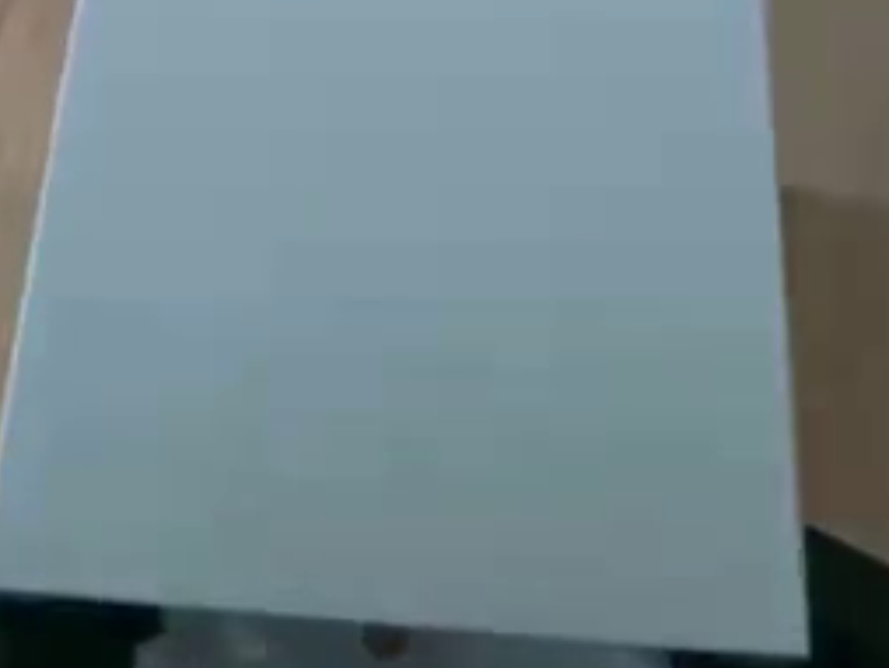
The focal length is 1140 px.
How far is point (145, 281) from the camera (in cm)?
7.8
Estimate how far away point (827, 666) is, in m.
0.072
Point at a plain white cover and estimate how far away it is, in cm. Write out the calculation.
Pixel: (397, 393)
Edges: (54, 167), (771, 167)
Apparent size = 771 - 54 = 717 px
True size ≈ 5.0 cm
Distance from the camera = focal length × true size / apparent size = 1140 × 5.0 / 717 = 7.9 cm
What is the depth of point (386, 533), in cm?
7.2
